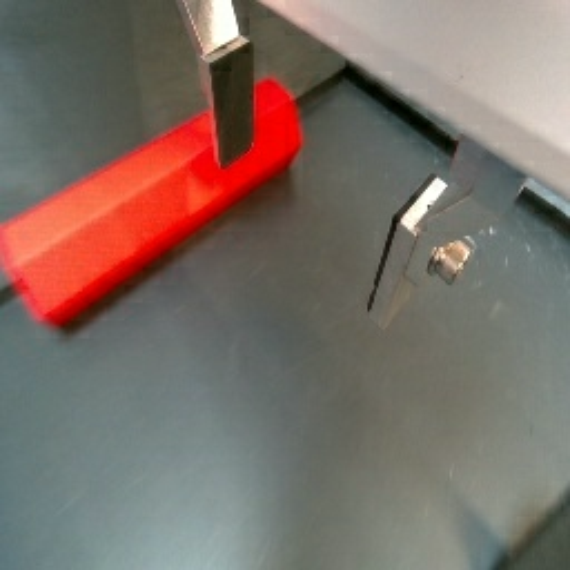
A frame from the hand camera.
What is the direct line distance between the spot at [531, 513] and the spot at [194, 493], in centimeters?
13.0 cm
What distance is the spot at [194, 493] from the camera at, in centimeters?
13.5 cm
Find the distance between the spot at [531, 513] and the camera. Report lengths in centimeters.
13.3 cm
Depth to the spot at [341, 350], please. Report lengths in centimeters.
16.4 cm
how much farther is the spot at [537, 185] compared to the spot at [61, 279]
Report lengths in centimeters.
4.8 cm
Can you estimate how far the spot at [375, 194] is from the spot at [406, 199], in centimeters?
1.9 cm
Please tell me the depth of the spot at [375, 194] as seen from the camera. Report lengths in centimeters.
21.3 cm
